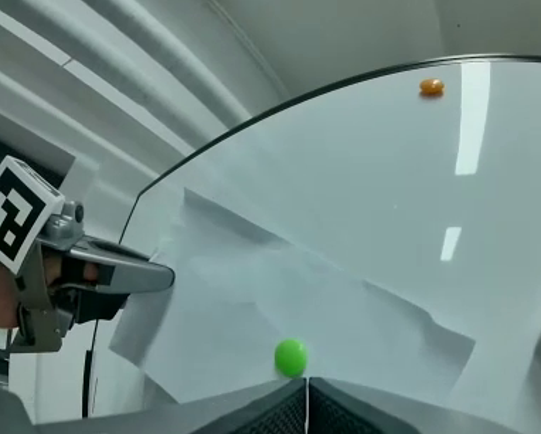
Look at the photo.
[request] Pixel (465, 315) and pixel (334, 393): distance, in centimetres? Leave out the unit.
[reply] 9.9
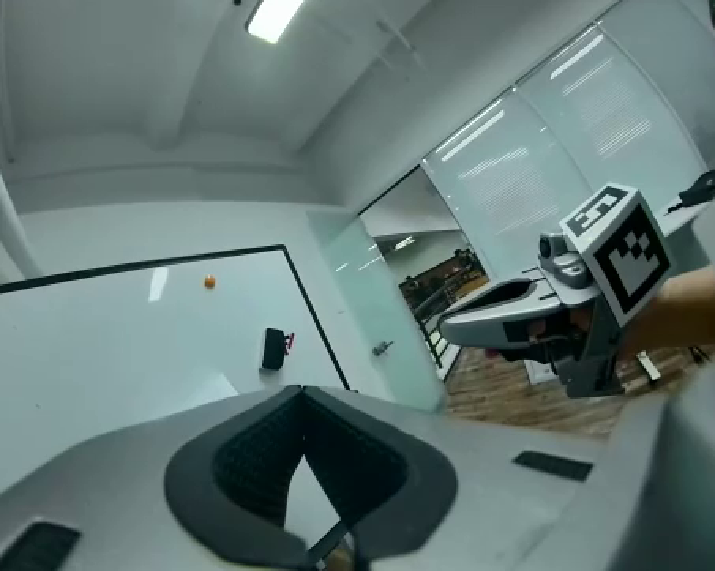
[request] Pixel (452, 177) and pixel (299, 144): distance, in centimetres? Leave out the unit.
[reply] 186.2
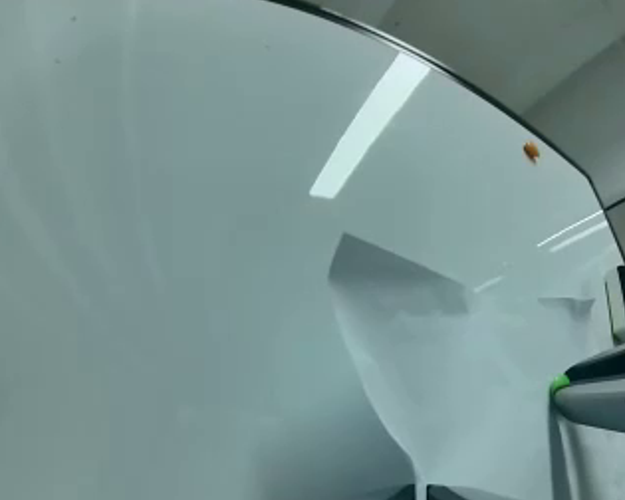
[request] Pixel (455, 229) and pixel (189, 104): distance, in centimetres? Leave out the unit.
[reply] 17.6
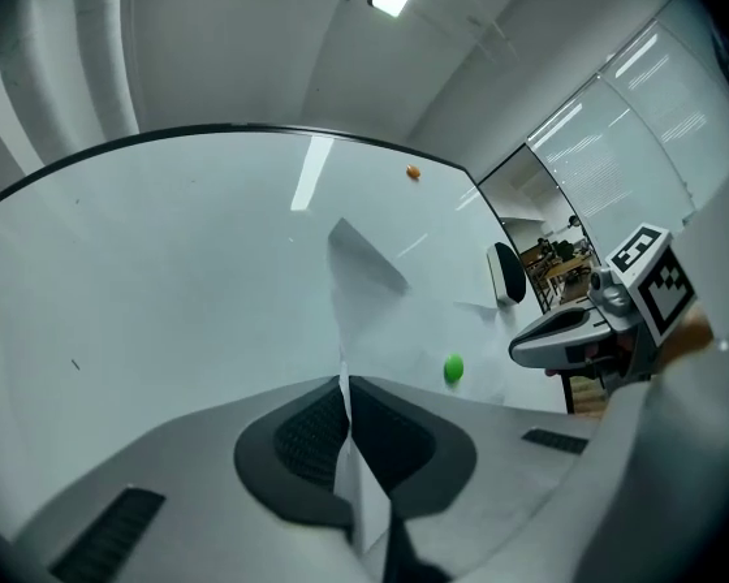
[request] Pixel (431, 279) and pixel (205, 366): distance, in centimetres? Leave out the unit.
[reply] 24.7
